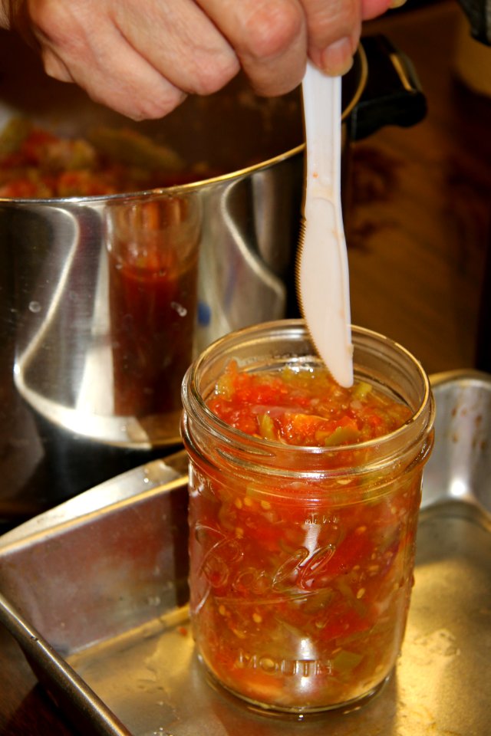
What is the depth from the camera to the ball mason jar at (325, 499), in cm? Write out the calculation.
Opposite edges: (298, 319), (298, 714)
Actual size parallel to the image plane ≈ 13.1 cm
Size in the image = 714 - 319 = 395 px
Focal length ≈ 1950 px
Distance from the camera = focal length * actual size / size in the image = 1950 * 13.1 / 395 = 64.7 cm
